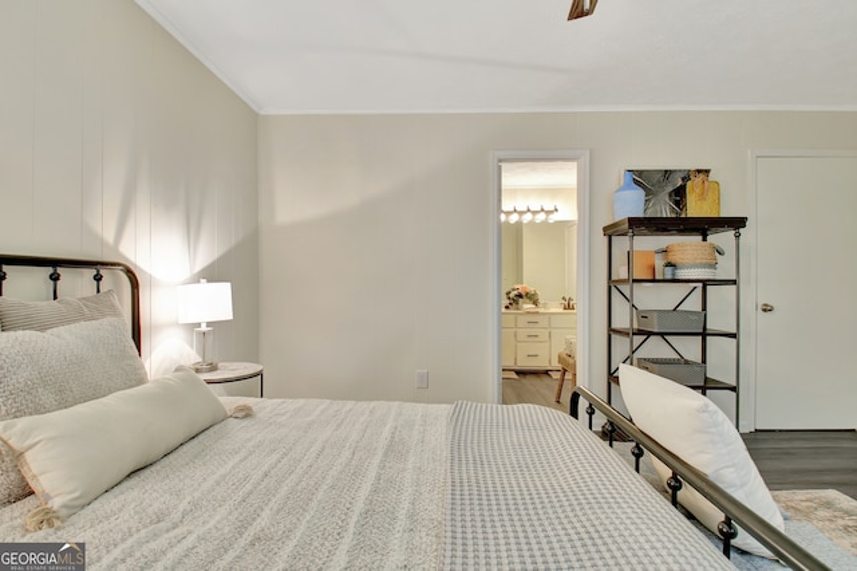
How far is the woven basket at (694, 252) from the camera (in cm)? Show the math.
Opposite edges: (666, 254), (717, 252)
Actual size ~ 34.8 cm
Size in the image = sqrt((717 - 666)**2 + (254 - 252)**2) = 51 px
Focal length ~ 400 px
Distance = focal length * actual size / size in the image = 400 * 34.8 / 51 = 272.9 cm
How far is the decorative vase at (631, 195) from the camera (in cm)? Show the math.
Opposite edges: (628, 170), (628, 217)
Actual size ~ 33.5 cm
Size in the image = 217 - 170 = 47 px
Distance = focal length * actual size / size in the image = 400 * 33.5 / 47 = 285.1 cm
